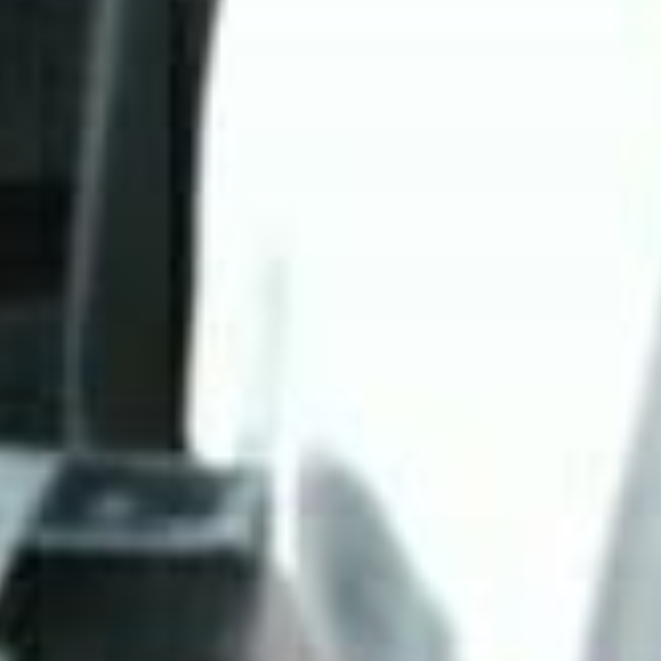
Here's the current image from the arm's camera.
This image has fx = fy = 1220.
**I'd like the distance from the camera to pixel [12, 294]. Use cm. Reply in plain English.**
Relative to the camera, pixel [12, 294] sits at a depth of 25.6 cm.

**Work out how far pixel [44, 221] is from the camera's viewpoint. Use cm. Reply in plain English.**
Measured from the camera, pixel [44, 221] is 25.0 cm away.

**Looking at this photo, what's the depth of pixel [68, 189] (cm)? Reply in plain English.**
From where the picture was taken, pixel [68, 189] is about 24.8 cm away.

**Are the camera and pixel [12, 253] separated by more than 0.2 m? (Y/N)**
Y.

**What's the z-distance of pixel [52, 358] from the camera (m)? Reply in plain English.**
The camera is separated from pixel [52, 358] by 0.271 m.

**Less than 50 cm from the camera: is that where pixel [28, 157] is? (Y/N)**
Y.

